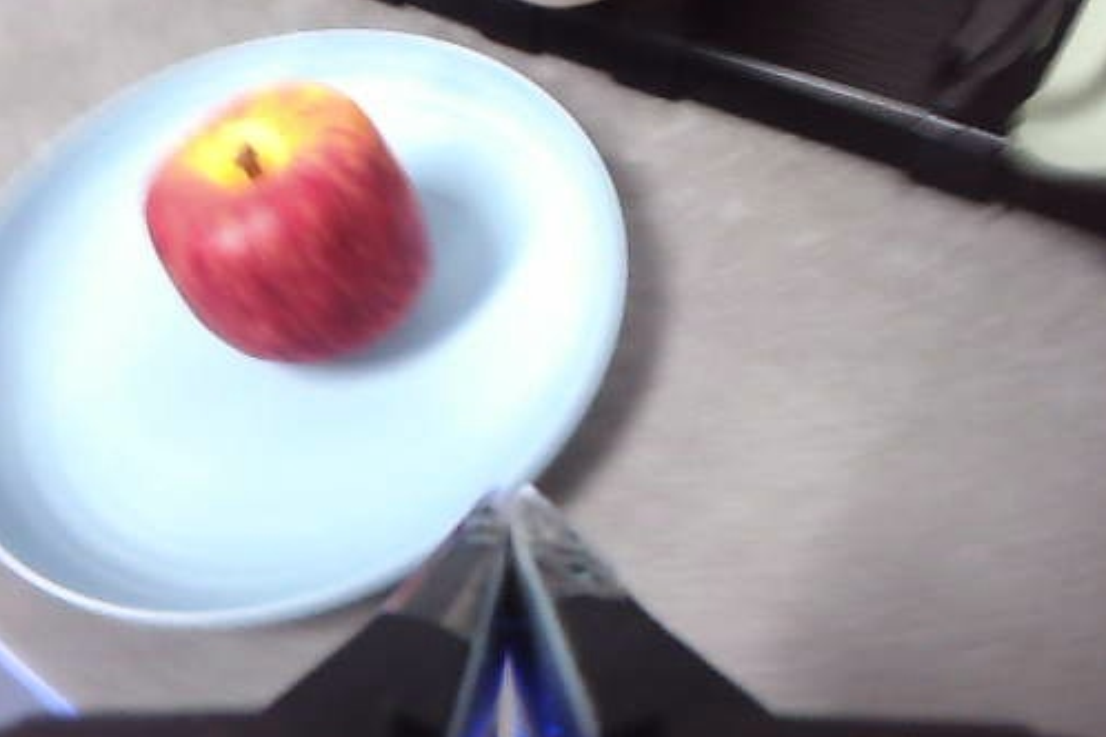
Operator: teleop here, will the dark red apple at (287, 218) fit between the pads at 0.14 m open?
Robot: Yep.
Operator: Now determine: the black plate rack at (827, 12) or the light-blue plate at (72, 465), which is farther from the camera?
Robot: the black plate rack
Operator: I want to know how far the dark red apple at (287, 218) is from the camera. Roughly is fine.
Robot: About 24 cm from the camera.
